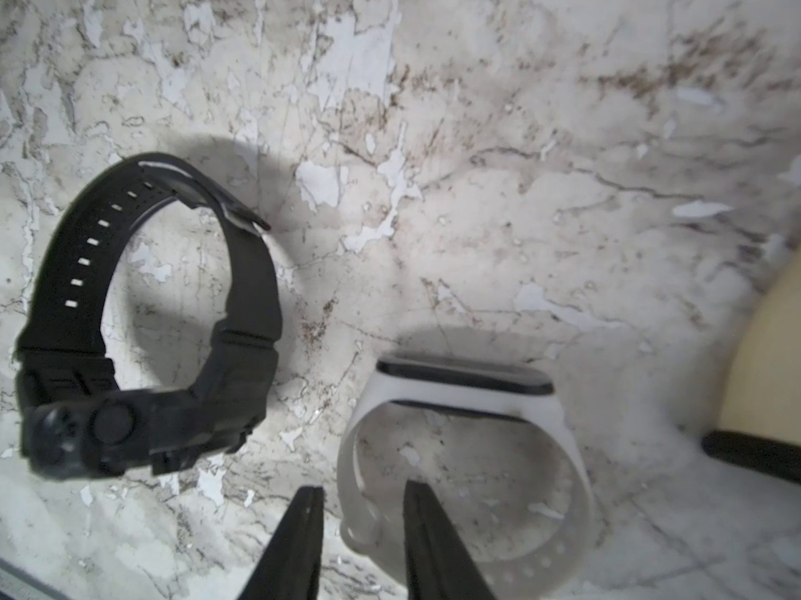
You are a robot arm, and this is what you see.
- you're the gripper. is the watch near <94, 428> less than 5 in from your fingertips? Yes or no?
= yes
